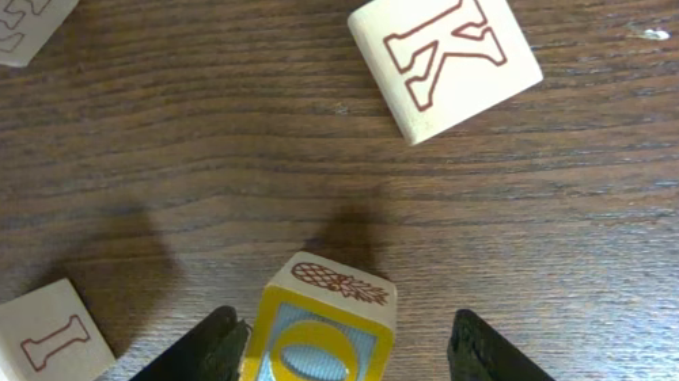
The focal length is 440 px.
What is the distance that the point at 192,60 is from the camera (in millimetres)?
126

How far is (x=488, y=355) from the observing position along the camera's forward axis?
73 millimetres

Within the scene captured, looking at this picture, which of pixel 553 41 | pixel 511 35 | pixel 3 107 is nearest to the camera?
pixel 511 35

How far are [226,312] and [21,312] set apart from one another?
0.067 metres

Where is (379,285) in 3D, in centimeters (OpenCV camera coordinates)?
(1.0, 2.5, 11.7)

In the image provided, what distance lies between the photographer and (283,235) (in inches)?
5.06

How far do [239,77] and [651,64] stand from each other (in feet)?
0.361

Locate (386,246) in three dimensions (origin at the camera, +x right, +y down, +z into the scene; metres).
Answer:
(0.013, 0.016, 0.125)

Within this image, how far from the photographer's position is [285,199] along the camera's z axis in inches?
5.01

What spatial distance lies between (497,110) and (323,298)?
68 millimetres

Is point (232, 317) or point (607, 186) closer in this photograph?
point (232, 317)

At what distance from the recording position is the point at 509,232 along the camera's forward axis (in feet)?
0.394

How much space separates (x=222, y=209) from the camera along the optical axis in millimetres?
130

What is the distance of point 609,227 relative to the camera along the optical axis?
0.382 feet

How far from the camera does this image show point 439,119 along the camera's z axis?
0.091m

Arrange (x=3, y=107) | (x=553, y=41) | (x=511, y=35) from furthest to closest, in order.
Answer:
(x=3, y=107) > (x=553, y=41) > (x=511, y=35)

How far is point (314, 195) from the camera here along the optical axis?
0.126 m

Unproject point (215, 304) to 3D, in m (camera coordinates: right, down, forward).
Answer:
(-0.037, 0.034, 0.134)

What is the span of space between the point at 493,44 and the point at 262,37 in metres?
0.066

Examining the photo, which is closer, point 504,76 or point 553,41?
point 504,76

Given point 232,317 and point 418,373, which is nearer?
point 232,317

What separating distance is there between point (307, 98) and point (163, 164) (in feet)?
0.156

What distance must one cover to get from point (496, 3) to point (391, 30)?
21mm
